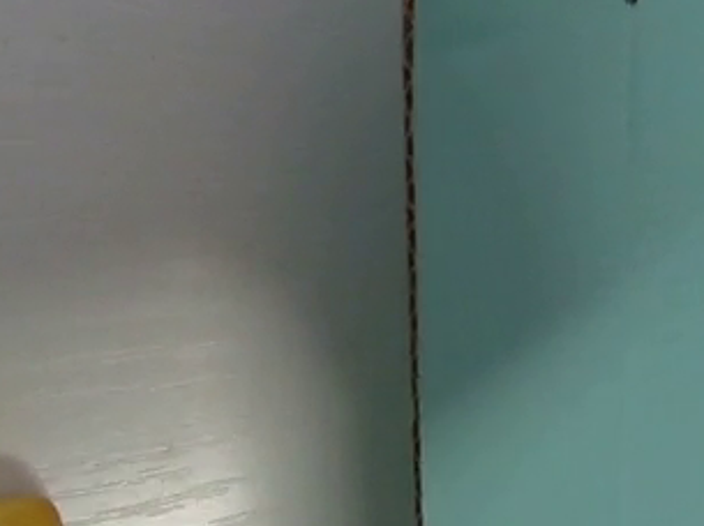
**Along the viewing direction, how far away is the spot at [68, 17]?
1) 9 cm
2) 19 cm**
1

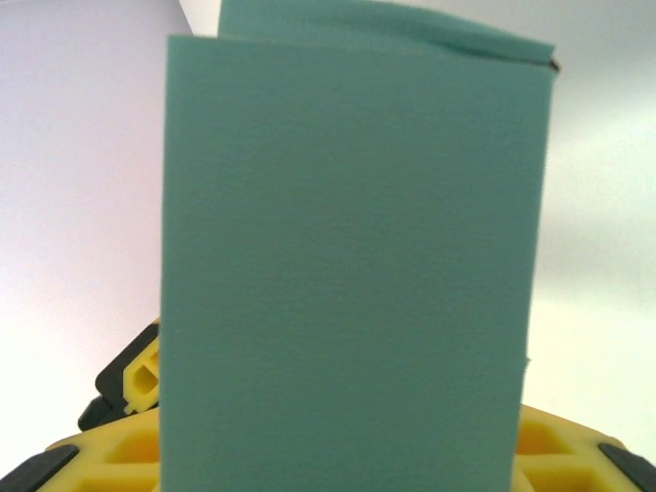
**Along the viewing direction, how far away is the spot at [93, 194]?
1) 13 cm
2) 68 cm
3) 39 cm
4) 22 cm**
2

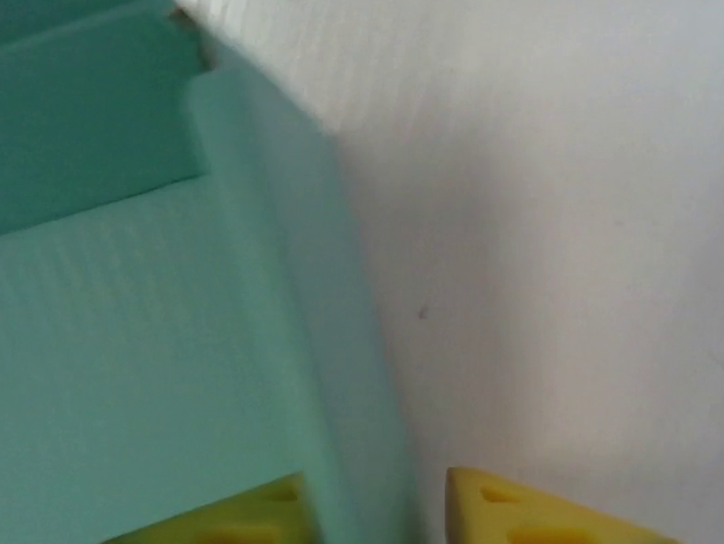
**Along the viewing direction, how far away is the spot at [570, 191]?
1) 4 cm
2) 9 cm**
2

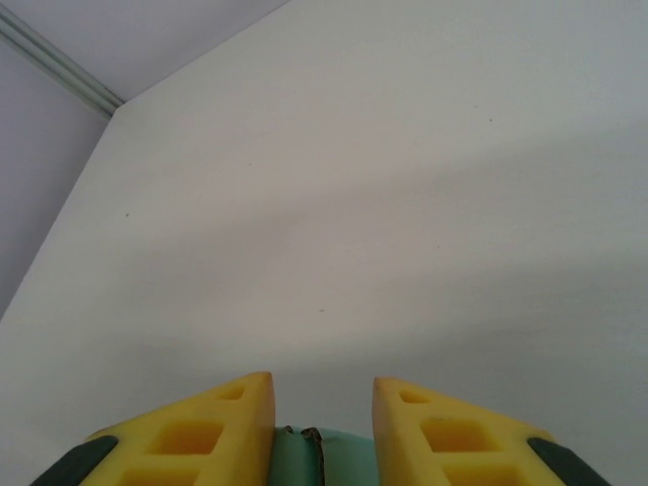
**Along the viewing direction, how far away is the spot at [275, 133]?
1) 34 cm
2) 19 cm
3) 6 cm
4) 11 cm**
1

